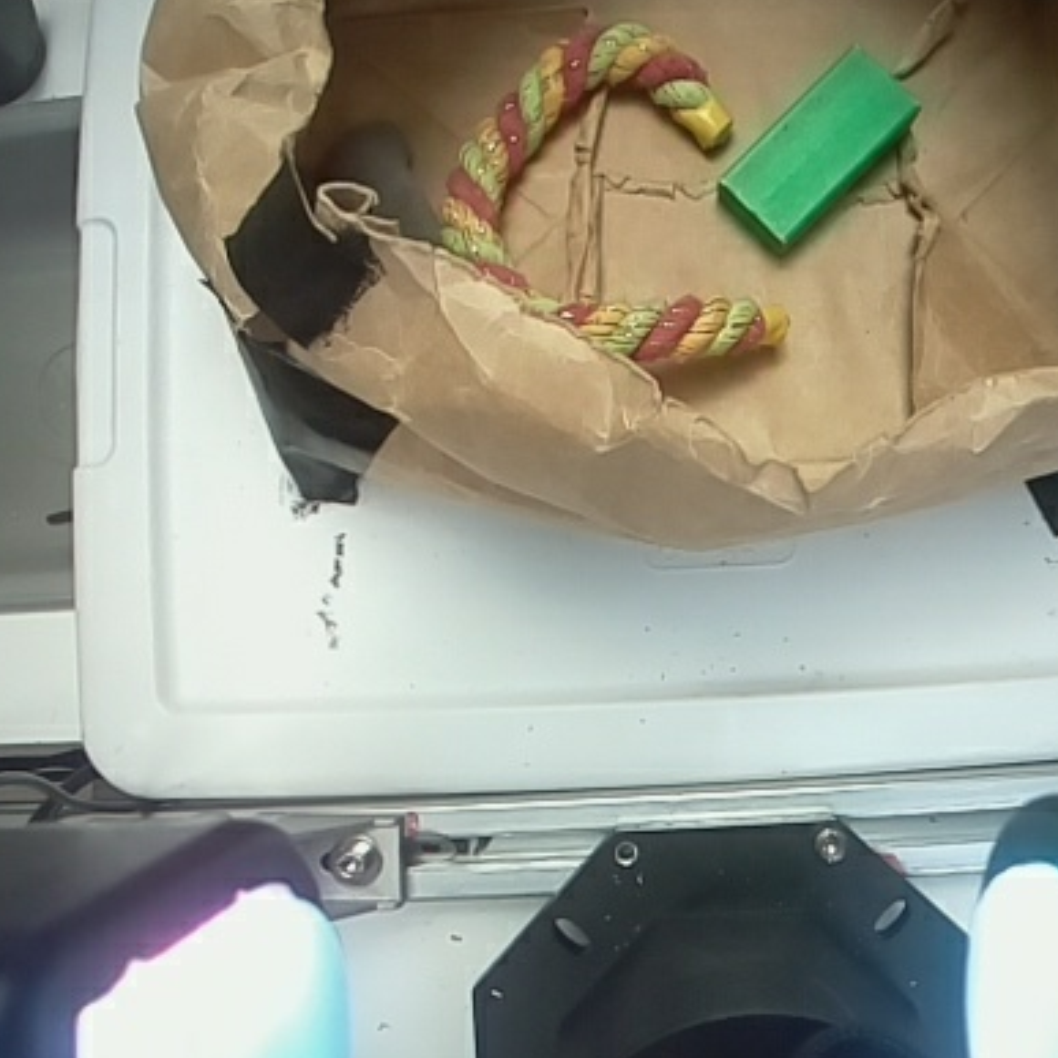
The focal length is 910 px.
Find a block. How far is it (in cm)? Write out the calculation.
Pixel: (816, 146)
Edges: (748, 222), (893, 77)
Apparent span = √((893 - 748)² + (222 - 77)²) = 205 px
Actual span ≈ 6.4 cm
Depth = focal length × actual span / apparent span = 910 × 6.4 / 205 = 28.4 cm
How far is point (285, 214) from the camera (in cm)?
16.3
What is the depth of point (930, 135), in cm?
28.4
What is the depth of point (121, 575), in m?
0.281
